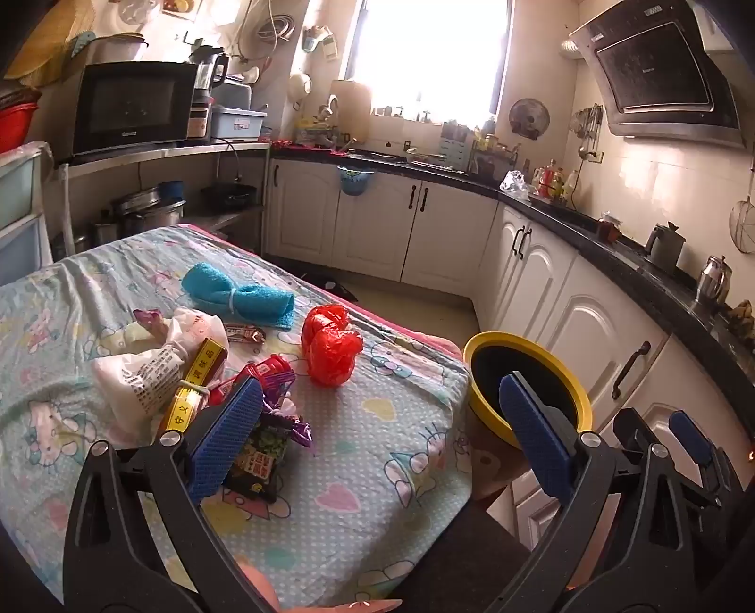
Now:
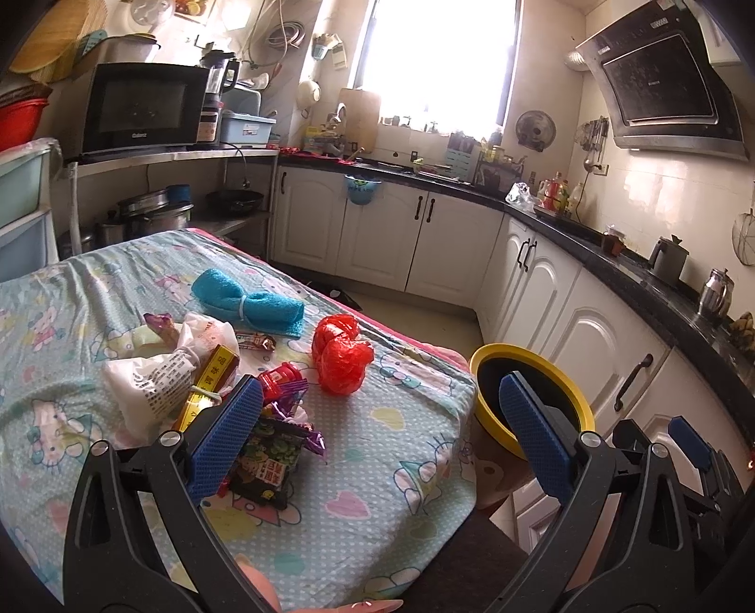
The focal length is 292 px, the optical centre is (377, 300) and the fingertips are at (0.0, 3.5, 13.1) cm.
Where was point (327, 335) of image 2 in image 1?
[315, 325]
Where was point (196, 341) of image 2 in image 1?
[184, 335]
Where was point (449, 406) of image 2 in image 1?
[442, 396]
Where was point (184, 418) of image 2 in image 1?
[172, 413]
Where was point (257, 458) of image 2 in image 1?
[246, 451]
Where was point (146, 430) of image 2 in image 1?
[136, 426]
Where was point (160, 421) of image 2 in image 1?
[150, 417]
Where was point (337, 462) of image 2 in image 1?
[327, 454]
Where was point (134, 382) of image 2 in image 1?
[122, 378]
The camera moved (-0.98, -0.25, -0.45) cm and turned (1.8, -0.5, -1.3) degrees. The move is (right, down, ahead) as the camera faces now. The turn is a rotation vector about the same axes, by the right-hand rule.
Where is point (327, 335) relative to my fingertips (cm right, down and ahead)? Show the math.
In image 1: (315, 325)
Lens distortion: small
With the camera's turn undone = (315, 325) rotated by (-1.8, 0.5, 1.3) degrees = (317, 333)
Shift in x = 317 − 327 = -10 px
Pixels from centre = 317 − 377 = -60 px
Depth = (focal length × move right − pixels from centre × move ahead) ÷ shift = (292 × (-0.98) − (-60) × (-0.45)) ÷ (-10) = (-286.16 − 27) ÷ (-10) = -313.16 ÷ (-10) = 31.3 cm
Right of the camera = (x − centre x) × depth ÷ focal length = (327 − 377) × 31.3 ÷ 292 = -5.4 cm
Down from the camera = (y − centre y) × depth ÷ focal length = (335 − 300) × 31.3 ÷ 292 = 3.8 cm
From the fingertips = (right, down, depth) − fingertips = (-5.4, 3.8, 31.3) − (0.0, 3.5, 13.1) = (-5.4, 0.3, 18.2) cm
Would closing now pinch that exact spot? no
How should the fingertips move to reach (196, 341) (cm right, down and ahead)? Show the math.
In image 1: (184, 335)
Lens distortion: too large to triangulate
Estimated depth ≈ 23.3 cm
Right of the camera ≈ -17.0 cm
Down from the camera ≈ 3.9 cm
From the fingertips = (right, down, depth) − fingertips = (-17.0, 3.9, 23.3) − (0.0, 3.5, 13.1) = (-17.0, 0.4, 10.2) cm
Would closing now pinch that exact spot? no
